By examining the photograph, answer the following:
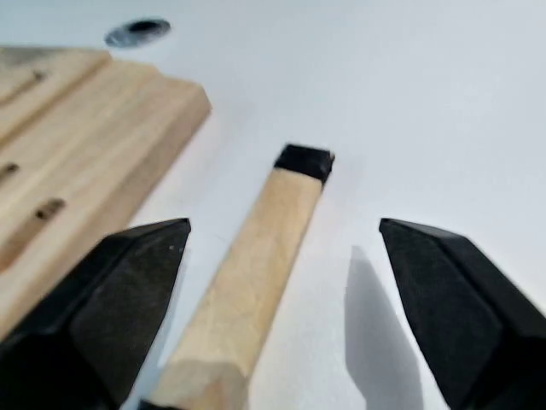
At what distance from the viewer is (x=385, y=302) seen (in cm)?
9.4

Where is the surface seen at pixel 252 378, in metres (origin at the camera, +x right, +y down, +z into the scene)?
(-0.007, 0.050, 0.081)

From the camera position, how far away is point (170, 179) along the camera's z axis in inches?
5.08

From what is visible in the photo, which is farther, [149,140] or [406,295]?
[149,140]

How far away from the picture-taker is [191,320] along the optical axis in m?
0.083

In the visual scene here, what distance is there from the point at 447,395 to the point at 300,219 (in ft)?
0.225

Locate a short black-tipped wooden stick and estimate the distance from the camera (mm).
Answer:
(257, 282), 90 mm

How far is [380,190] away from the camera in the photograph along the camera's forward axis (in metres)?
0.120

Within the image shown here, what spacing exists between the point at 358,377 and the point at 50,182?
137mm

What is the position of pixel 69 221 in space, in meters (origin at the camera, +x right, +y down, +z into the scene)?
(-0.075, 0.001, 0.094)

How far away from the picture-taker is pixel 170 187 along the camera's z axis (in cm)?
12.6

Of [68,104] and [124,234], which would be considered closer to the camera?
[124,234]

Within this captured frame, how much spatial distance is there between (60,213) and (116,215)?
0.018m

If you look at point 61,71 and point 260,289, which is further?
point 61,71

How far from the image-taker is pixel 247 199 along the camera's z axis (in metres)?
0.121

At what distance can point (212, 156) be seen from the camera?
0.137 meters

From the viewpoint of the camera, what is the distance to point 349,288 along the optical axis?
97mm

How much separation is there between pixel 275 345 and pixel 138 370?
0.133ft
